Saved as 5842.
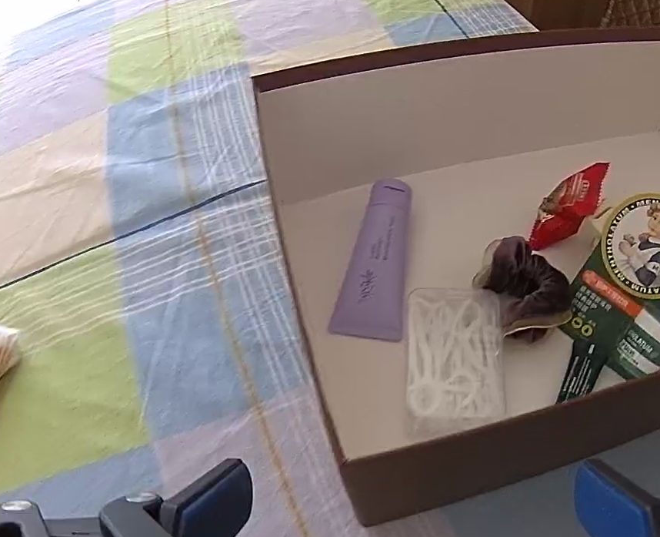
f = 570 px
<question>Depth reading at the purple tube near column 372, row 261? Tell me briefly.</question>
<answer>It's roughly 36.1 centimetres from the lens.</answer>
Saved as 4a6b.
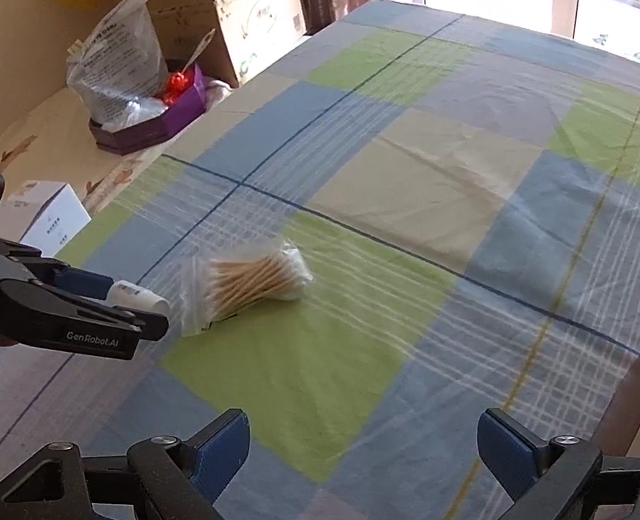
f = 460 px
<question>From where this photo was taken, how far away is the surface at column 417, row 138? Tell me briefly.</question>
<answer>It's 42.2 centimetres away.</answer>
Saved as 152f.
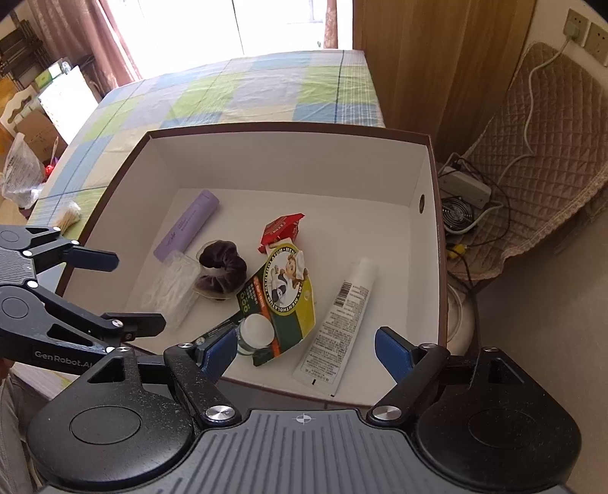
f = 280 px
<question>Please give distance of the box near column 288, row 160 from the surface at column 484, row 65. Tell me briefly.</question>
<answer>The distance is about 71.9 centimetres.</answer>
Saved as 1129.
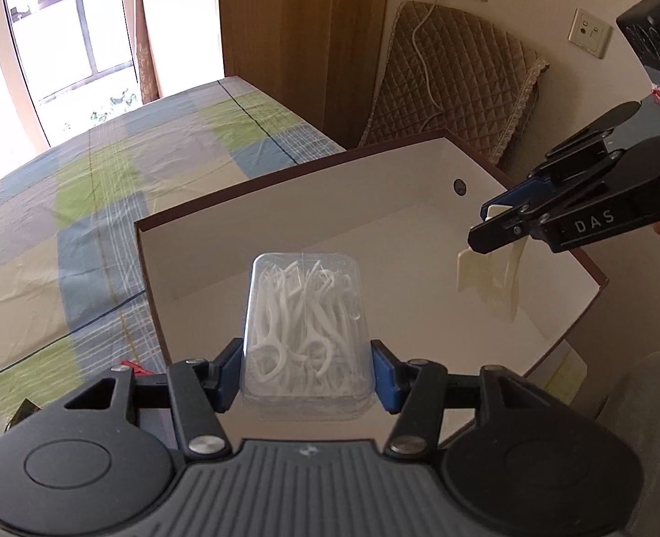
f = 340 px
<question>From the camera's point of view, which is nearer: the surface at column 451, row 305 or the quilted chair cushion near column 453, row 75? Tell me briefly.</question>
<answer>Closer: the surface at column 451, row 305</answer>
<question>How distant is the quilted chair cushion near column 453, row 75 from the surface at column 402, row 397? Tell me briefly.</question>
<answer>About 80.8 centimetres apart.</answer>
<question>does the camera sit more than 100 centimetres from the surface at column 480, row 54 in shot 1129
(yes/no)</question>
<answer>no</answer>
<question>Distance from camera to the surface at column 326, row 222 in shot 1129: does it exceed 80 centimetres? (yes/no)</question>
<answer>no</answer>
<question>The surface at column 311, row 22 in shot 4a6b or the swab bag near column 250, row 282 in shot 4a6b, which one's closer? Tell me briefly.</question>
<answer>The swab bag near column 250, row 282 in shot 4a6b, I think.</answer>
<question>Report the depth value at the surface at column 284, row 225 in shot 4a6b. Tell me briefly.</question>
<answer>37.7 centimetres.</answer>
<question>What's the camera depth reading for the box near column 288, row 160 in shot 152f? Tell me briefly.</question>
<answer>Roughly 31.0 centimetres from the viewpoint.</answer>
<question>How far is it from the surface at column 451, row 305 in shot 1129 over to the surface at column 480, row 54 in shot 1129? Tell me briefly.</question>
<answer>About 60.7 centimetres apart.</answer>
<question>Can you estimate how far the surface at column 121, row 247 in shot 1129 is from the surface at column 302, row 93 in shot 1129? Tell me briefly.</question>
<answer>I get 66.4 centimetres.</answer>
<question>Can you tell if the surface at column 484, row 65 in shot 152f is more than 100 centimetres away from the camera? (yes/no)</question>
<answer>no</answer>
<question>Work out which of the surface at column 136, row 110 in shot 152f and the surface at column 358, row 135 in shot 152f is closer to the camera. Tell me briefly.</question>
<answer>The surface at column 358, row 135 in shot 152f is closer.</answer>
